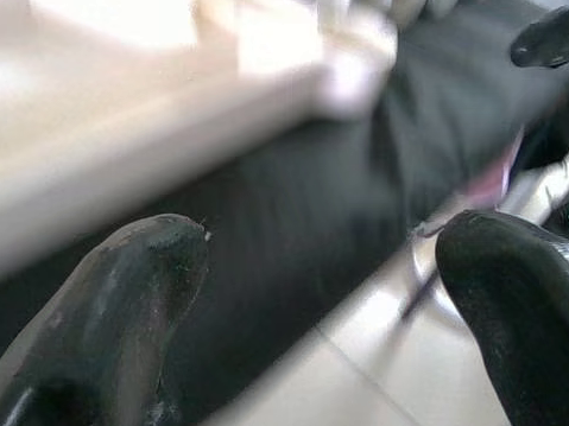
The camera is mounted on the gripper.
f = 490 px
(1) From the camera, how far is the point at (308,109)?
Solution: 11.8 in
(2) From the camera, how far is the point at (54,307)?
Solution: 2.6 in
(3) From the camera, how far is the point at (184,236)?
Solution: 3.5 in
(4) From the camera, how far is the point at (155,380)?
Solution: 3.1 in
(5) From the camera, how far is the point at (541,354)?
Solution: 2.7 in
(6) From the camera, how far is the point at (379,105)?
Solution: 12.8 in
